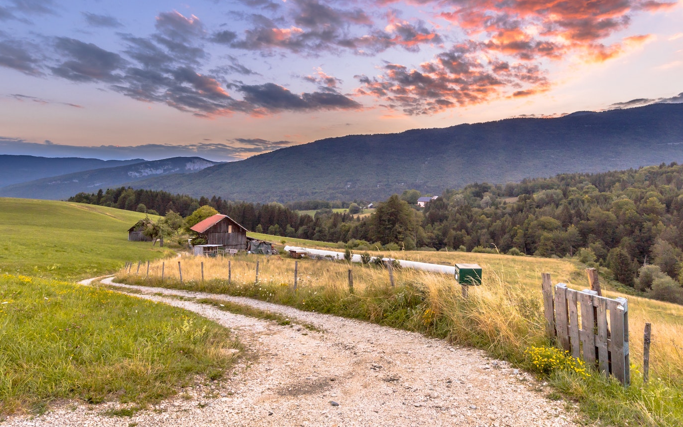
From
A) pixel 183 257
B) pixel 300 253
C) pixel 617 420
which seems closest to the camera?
pixel 617 420

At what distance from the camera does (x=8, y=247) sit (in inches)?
1537

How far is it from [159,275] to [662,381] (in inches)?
1069

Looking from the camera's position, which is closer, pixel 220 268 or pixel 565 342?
pixel 565 342

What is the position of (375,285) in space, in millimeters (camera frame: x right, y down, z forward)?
(1200, 2520, 13820)

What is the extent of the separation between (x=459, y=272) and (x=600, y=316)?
17.5ft

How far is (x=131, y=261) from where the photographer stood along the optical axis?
146 ft

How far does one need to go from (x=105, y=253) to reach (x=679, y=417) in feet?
169

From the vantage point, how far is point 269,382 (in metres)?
7.52

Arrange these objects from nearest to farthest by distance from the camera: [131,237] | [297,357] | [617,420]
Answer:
[617,420]
[297,357]
[131,237]

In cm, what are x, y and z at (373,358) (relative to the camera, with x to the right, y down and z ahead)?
(73, 321, 889)

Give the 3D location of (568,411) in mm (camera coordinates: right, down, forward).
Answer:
(3380, 2931, 5922)

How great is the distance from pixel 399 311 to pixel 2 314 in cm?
962

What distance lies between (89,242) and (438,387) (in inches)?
2182

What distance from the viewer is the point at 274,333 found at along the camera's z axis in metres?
11.7

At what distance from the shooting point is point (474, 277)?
1261cm

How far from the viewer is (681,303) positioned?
5510 cm

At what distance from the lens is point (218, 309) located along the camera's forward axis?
15.8 meters

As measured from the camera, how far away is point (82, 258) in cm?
4056

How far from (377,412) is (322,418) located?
86 cm

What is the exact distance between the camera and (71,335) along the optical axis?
8039 millimetres

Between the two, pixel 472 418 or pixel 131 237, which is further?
pixel 131 237
